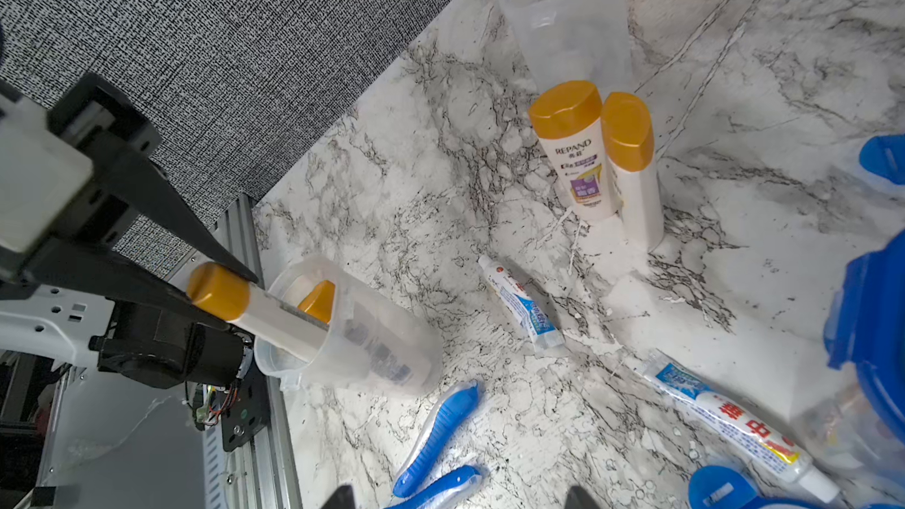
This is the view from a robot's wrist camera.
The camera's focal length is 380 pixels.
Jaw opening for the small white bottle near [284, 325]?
Close to 2.3 cm.
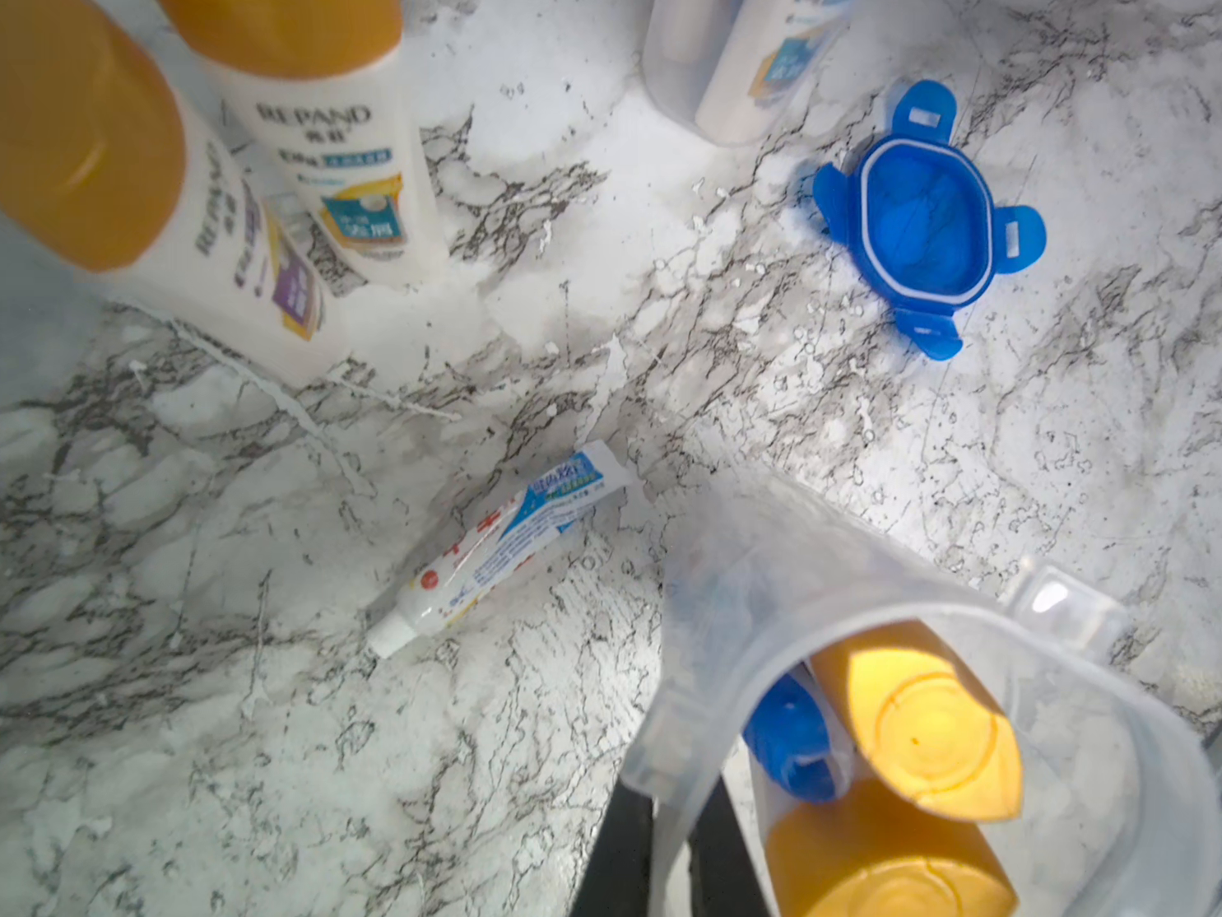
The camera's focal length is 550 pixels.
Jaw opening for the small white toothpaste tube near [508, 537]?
Close to 2.2 cm.
